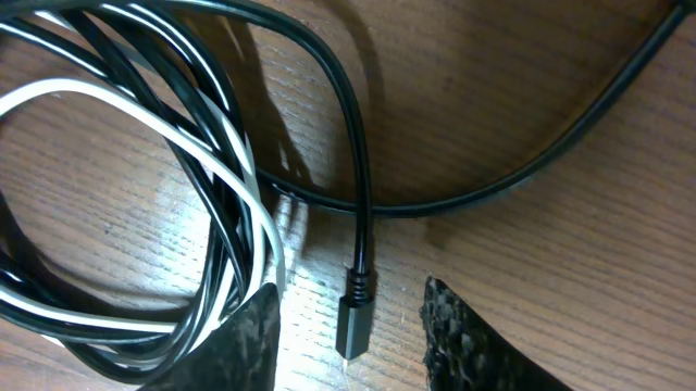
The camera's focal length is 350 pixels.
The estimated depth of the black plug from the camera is 10.7cm.
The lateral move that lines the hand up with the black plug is 0.4cm right.
